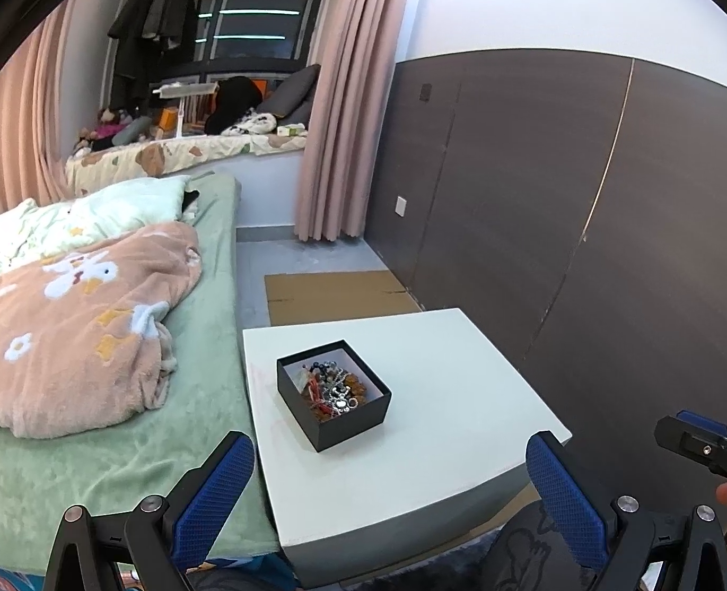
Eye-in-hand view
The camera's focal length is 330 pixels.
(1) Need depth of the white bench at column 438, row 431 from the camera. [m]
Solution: Around 0.397 m.
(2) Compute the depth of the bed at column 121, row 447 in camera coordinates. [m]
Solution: Around 0.293 m.
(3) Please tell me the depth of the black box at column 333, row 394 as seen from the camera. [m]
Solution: Around 0.394 m.
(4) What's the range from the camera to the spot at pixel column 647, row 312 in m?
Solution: Around 0.527 m.
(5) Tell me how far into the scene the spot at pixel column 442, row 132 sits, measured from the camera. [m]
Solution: Around 1.244 m.
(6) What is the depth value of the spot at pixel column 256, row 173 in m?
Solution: Around 1.698 m.
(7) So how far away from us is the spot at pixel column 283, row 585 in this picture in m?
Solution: Around 0.262 m.
